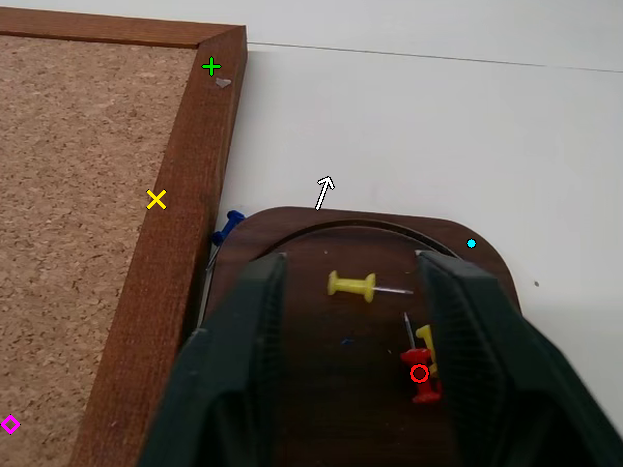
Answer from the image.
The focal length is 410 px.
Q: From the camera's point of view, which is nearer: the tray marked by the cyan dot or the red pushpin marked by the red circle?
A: The red pushpin
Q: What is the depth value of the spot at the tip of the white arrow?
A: 14.8 cm
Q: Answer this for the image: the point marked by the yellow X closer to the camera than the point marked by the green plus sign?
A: Yep
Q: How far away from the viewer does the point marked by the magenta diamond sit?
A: 9.2 cm
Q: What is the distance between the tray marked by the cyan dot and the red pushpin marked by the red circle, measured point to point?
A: 4.8 cm
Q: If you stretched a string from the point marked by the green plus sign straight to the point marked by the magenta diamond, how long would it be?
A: 13.5 cm
